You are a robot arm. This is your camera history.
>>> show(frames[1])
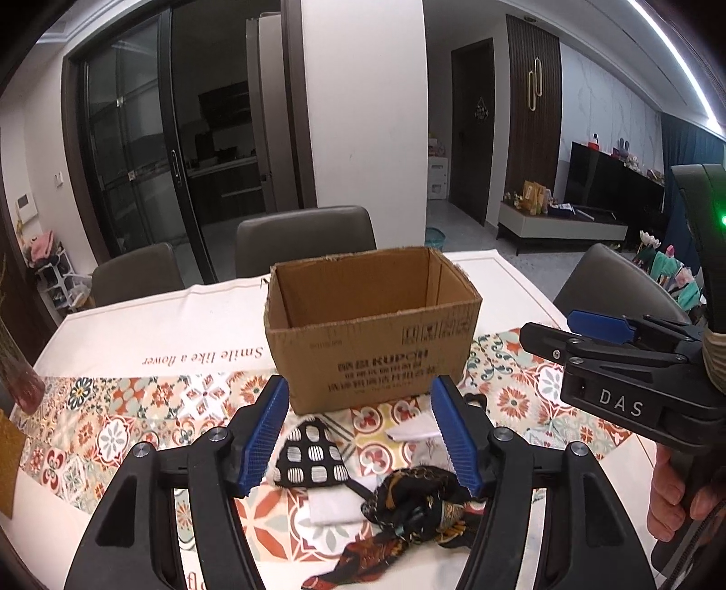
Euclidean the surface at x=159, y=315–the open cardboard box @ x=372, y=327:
56.3 cm
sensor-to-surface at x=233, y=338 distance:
47.7 cm
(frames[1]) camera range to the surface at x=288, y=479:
24.4 cm
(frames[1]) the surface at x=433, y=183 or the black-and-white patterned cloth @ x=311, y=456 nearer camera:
the black-and-white patterned cloth @ x=311, y=456
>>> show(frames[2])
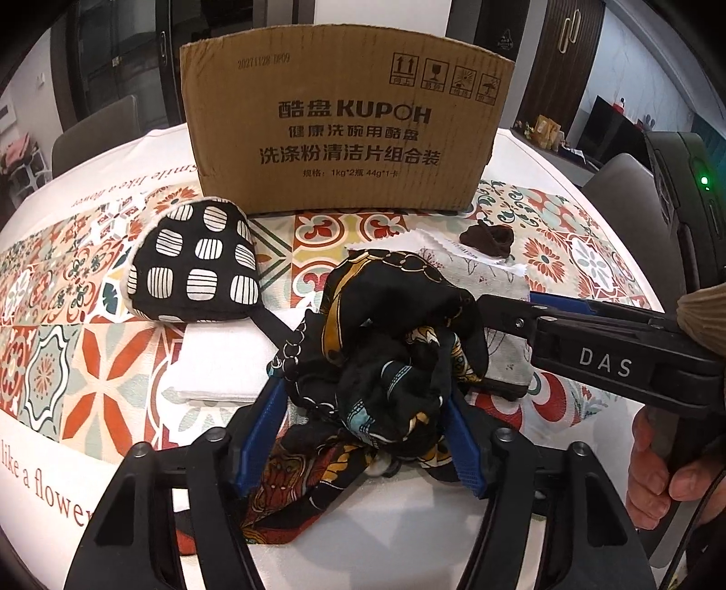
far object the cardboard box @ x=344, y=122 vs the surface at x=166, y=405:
the cardboard box @ x=344, y=122
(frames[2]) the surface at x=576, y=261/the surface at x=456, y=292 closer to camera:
the surface at x=456, y=292
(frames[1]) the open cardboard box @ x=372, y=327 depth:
27.0 cm
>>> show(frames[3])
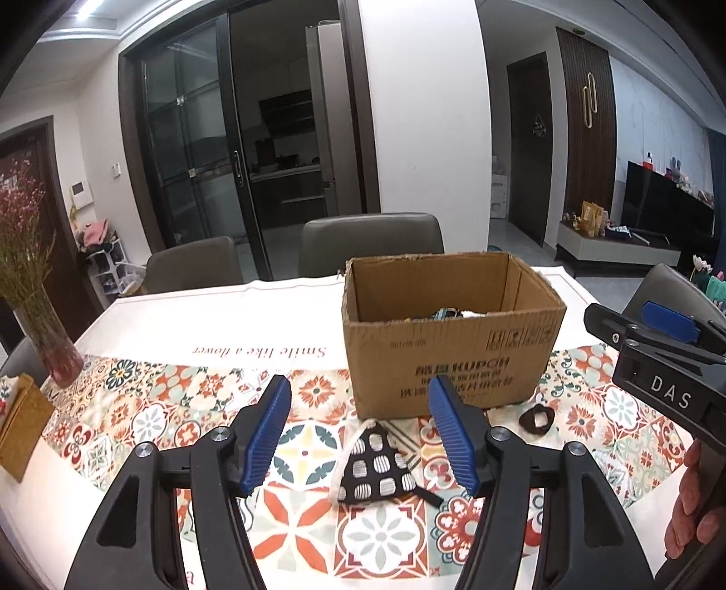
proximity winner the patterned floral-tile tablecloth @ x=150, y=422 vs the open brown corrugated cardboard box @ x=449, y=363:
the open brown corrugated cardboard box
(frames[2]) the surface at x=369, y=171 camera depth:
19.2 cm
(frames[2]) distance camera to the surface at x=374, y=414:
8.9 cm
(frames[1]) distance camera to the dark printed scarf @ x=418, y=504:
20.6 cm
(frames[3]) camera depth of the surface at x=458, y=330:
24.1 cm
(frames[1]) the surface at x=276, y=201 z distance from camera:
153.2 cm
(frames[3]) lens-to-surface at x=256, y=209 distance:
152.6 cm
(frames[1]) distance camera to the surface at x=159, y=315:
54.5 cm
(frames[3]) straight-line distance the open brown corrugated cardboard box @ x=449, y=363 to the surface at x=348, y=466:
14.0 cm
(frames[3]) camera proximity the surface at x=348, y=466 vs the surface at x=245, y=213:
the surface at x=348, y=466
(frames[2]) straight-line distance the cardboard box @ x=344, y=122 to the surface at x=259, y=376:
16.5 cm
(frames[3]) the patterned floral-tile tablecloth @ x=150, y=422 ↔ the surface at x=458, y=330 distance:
46.4 cm
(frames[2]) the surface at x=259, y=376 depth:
13.1 cm
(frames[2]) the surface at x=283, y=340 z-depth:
13.8 cm
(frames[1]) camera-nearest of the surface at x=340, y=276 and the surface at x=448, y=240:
the surface at x=340, y=276
